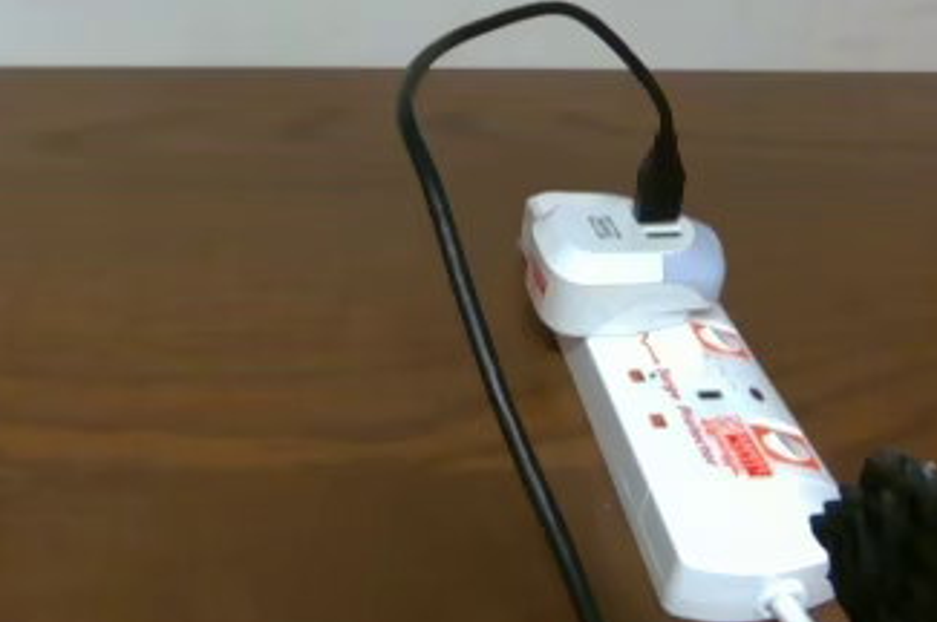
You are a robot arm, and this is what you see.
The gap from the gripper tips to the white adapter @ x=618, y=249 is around 10 inches.
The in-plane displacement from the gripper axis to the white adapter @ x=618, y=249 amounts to 4 inches right and 3 inches down.
